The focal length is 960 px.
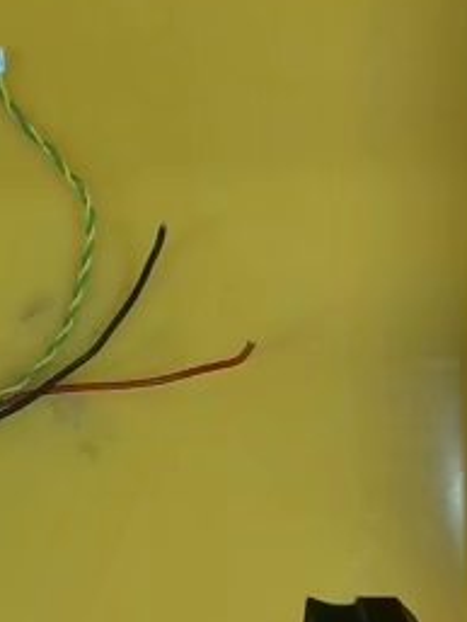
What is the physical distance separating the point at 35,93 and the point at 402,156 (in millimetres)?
93

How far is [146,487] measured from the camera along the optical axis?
27.2 cm

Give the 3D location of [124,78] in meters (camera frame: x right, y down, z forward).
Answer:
(-0.026, -0.056, 0.224)

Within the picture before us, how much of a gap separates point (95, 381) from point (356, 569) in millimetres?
96

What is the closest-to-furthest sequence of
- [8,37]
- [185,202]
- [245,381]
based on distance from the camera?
[8,37] → [185,202] → [245,381]

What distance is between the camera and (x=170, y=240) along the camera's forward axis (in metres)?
0.243

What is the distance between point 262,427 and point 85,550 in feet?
0.202

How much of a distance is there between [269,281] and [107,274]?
0.042m

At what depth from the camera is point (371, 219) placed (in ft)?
0.818

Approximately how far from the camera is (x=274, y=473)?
0.277 m

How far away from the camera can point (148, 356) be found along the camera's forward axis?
0.840ft

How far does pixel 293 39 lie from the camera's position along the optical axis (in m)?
0.227

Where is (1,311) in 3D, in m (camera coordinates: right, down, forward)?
(-0.060, 0.000, 0.244)

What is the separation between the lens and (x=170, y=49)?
22.3 cm

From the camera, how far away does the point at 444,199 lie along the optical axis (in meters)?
0.250

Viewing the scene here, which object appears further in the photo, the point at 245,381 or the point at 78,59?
the point at 245,381

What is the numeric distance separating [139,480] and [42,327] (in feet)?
0.173

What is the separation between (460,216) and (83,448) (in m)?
0.116

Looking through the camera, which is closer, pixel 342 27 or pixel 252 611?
pixel 342 27

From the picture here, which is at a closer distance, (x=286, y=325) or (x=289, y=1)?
(x=289, y=1)

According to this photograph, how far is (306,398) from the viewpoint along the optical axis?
268 mm

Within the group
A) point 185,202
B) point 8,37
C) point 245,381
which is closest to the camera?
point 8,37

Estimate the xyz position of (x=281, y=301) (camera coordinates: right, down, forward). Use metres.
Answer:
(0.012, -0.003, 0.255)
